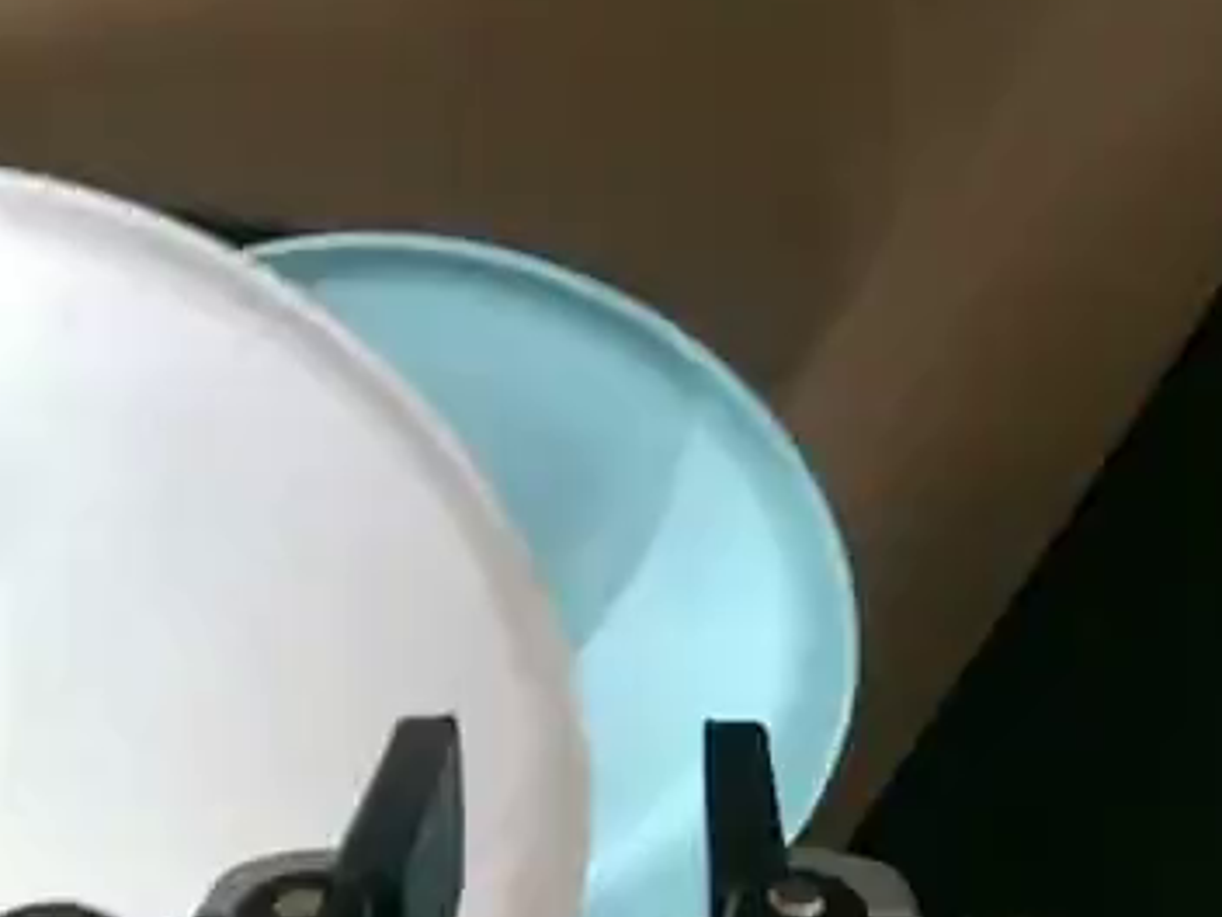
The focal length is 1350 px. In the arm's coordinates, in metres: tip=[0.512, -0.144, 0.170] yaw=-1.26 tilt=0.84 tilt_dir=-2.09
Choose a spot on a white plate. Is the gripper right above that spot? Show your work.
White plate: at (109, 557)
Going straight down, the gripper lands at: (352, 478)
Error right in the image ≈ -0.032 m
Error up in the image ≈ -0.016 m
Image right, in the arm's axes = (cos(yaw), sin(yaw)) = (cos(-1.26), sin(-1.26)) = (0.306, -0.952)
Image up, in the arm's axes = (-sin(yaw), cos(yaw)) = (0.952, 0.306)
Move = error right × image right + error up × image up = -0.032 × (0.306, -0.952) + (-0.016) × (0.952, 0.306) = (-0.025, 0.026) m
New position = tip + move = (0.512, -0.144) + (-0.025, 0.026) = (0.487, -0.118) m
Length of the move = √((-0.025)² + 0.026²) = 0.036 m
Lined up (within 0.02 m)? 0.036 ≥ 0.02, so no
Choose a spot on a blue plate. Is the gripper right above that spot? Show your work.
Blue plate: at (664, 498)
Going straight down, the gripper lands at: (352, 478)
Error right in the image ≈ 0.079 m
Error up in the image ≈ -0.085 m
Image right, in the arm's axes = (cos(yaw), sin(yaw)) = (cos(-1.26), sin(-1.26)) = (0.306, -0.952)
Image up, in the arm's axes = (-sin(yaw), cos(yaw)) = (0.952, 0.306)
Move = error right × image right + error up × image up = 0.079 × (0.306, -0.952) + (-0.085) × (0.952, 0.306) = (-0.057, -0.101) m
New position = tip + move = (0.512, -0.144) + (-0.057, -0.101) = (0.455, -0.245) m
Length of the move = √((-0.057)² + (-0.101)²) = 0.116 m
Lined up (within 0.02 m)? 0.116 ≥ 0.02, so no
